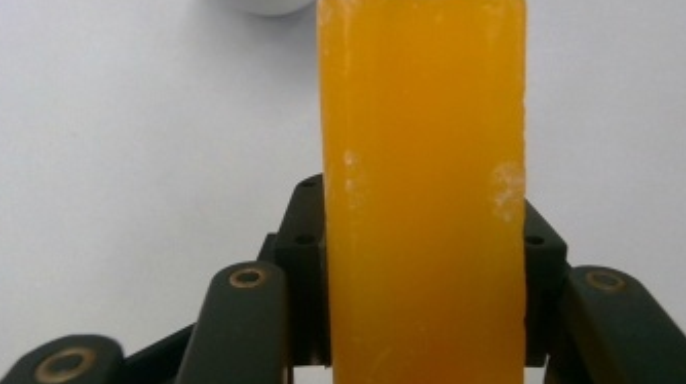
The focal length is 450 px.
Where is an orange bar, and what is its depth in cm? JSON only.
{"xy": [422, 50], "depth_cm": 7.0}
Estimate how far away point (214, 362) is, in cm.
5.8
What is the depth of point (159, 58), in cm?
23.6
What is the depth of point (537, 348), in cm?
8.5
